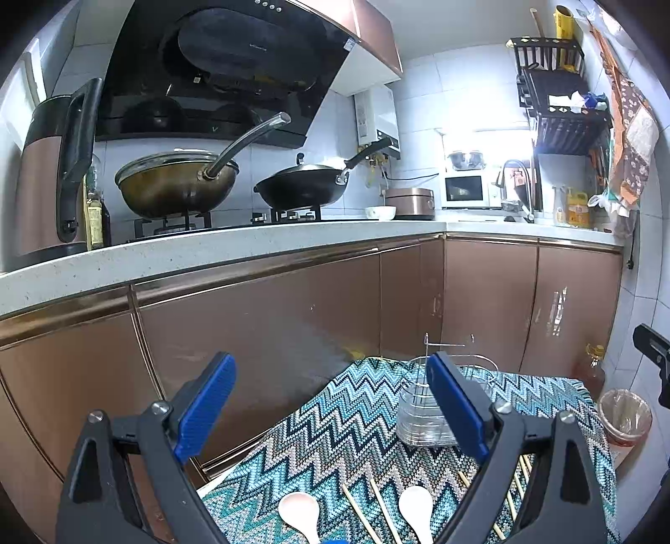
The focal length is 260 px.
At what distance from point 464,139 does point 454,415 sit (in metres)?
1.853

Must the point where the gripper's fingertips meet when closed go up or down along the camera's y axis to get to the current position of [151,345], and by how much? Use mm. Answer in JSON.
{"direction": "down", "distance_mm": 48}

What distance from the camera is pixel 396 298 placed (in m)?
0.754

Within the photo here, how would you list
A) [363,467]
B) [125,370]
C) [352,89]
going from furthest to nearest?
[352,89] → [363,467] → [125,370]

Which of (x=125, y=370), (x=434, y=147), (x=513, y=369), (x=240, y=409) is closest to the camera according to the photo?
(x=125, y=370)

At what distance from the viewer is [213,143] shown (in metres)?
0.804

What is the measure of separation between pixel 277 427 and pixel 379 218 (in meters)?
1.193

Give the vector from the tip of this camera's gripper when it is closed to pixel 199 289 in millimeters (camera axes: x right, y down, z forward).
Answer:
(-178, -24, 187)

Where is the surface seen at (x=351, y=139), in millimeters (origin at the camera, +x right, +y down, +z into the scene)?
(124, -865, 1394)

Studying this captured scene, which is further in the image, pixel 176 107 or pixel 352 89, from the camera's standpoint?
pixel 352 89

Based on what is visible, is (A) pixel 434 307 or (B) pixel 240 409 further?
(A) pixel 434 307

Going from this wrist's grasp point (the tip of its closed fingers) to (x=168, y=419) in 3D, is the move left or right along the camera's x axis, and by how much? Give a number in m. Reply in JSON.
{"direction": "left", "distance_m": 0.055}

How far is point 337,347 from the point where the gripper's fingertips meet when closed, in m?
0.445

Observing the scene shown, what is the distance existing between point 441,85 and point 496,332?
5.446ft

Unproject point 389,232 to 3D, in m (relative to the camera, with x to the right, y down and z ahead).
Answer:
(0.155, -0.132, 0.669)

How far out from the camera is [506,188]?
1.198m

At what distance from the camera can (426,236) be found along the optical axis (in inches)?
35.66

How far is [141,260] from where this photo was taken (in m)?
0.249

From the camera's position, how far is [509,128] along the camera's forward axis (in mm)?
1126

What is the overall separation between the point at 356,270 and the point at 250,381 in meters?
0.334

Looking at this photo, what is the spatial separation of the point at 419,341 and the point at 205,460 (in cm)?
85.1

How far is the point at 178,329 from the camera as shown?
0.977 ft

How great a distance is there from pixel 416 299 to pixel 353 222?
46.3 centimetres

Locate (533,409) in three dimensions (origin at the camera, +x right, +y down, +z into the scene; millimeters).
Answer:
(386, 243, 331)

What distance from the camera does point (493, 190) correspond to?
1.262 meters

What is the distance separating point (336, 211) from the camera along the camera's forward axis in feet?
4.461

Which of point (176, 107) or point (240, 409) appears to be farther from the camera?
point (176, 107)
